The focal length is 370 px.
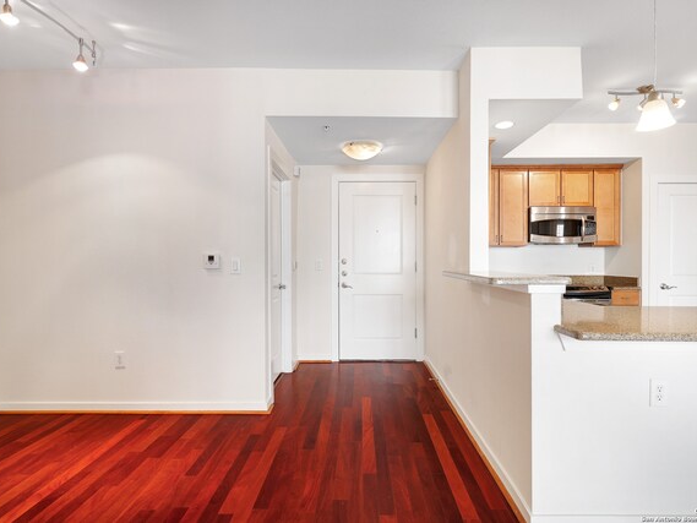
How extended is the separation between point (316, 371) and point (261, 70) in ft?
9.06

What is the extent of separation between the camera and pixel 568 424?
1518 mm

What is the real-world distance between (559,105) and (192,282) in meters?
2.92

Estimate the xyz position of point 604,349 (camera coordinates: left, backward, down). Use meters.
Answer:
(-1.06, -1.51, 0.37)

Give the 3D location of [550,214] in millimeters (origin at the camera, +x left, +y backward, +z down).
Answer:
(-2152, -3863, -494)

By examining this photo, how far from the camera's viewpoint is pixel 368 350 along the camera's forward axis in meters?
4.09

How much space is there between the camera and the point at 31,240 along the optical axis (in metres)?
2.78

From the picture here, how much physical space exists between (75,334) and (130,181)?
122 centimetres

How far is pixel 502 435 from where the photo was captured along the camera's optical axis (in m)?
1.86

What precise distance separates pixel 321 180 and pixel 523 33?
233cm

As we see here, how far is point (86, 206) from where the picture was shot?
2.77m

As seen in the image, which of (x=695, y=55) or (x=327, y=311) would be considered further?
(x=327, y=311)

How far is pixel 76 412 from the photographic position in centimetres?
280

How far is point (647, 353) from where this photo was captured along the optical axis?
149 centimetres

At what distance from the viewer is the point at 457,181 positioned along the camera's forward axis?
273 centimetres

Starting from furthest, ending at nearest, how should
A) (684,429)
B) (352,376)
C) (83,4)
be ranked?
(352,376) > (83,4) > (684,429)

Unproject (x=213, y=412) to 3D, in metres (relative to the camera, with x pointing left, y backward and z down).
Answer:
(1.01, -2.76, 1.13)

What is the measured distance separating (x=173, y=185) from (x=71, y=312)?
123 cm

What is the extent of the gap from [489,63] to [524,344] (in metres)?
1.87

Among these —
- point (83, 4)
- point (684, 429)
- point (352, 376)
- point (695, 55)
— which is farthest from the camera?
point (352, 376)

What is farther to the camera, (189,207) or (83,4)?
(189,207)

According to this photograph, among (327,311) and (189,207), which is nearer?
(189,207)

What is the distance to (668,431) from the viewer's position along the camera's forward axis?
1483 millimetres
